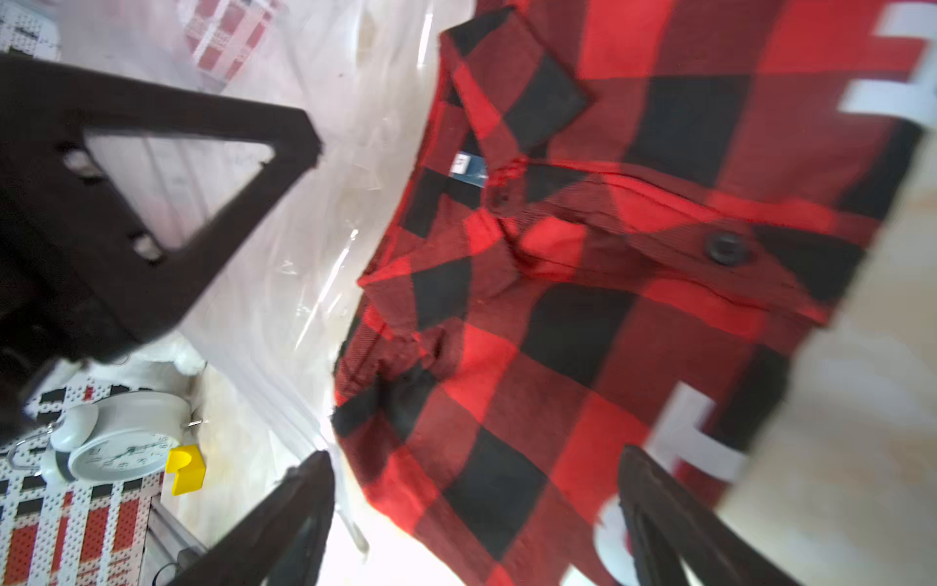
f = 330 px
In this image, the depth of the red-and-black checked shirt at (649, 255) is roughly 5.3 in.
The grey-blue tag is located 6.1 in from the end effector's fingertips.
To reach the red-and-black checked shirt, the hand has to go right.
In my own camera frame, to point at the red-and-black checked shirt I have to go up.
